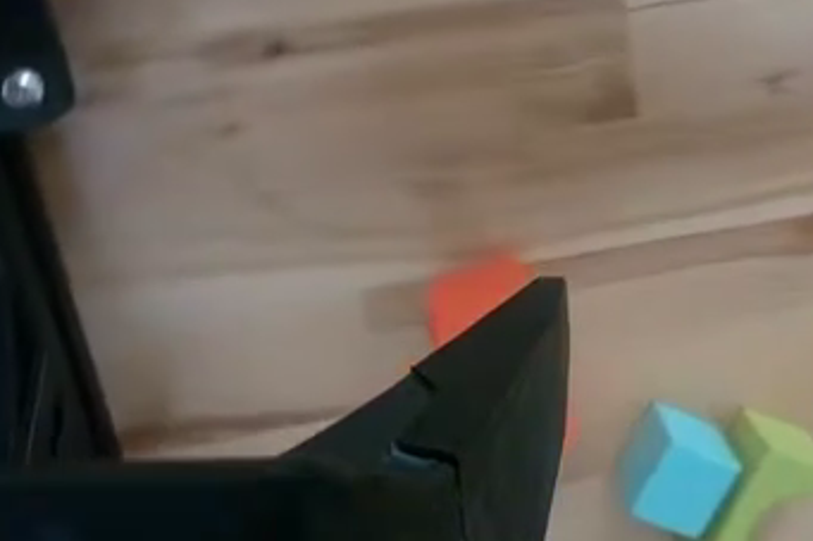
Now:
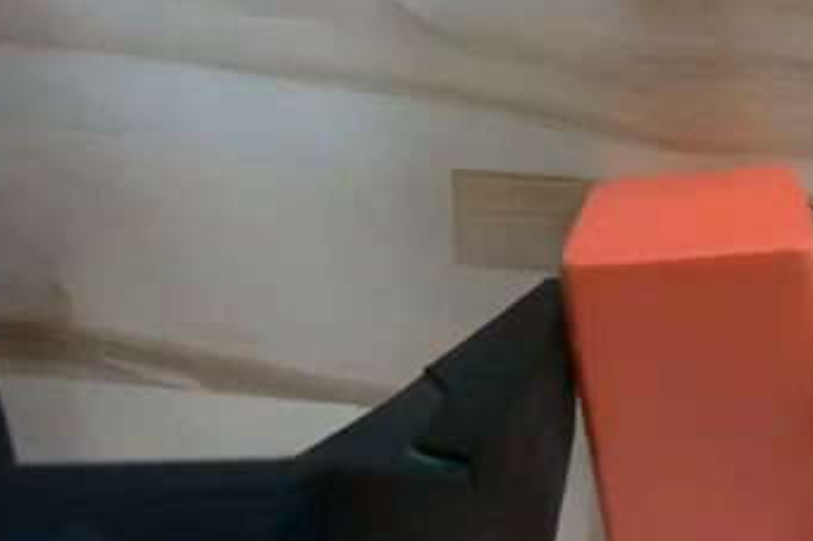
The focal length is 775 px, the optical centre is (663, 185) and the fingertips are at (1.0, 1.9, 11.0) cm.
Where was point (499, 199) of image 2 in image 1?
[385, 297]
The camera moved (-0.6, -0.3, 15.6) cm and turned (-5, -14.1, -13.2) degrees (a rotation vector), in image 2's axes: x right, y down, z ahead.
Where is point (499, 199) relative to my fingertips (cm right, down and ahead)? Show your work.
Match in image 1: (385, 297)
Lens distortion: small
Without the rotation = (385, 297) rotated by (5, 14.1, 13.2) degrees = (577, 183)
Parallax in x = 577 − 499 = 78 px
Pixels from centre = 577 − 663 = -86 px
Depth = (focal length × move right − pixels from centre × move ahead) / parallax = (775 × (-0.6) − (-86) × 15.6) / 78 = (-465 − (-1341.6)) / 78 = 876.6 / 78 = 11.2 cm
Right of the camera = (x − centre x) × depth / focal length = (499 − 663) × 11.2 / 775 = -2.4 cm
Down from the camera = (y − centre y) × depth / focal length = (199 − 185) × 11.2 / 775 = 0.2 cm
Offset = (right, down, depth) − fingertips = (-2.4, 0.2, 11.2) − (1.0, 1.9, 11.0) = (-3.4, -1.7, 0.2) cm
Is that point where the fingertips would close? maybe
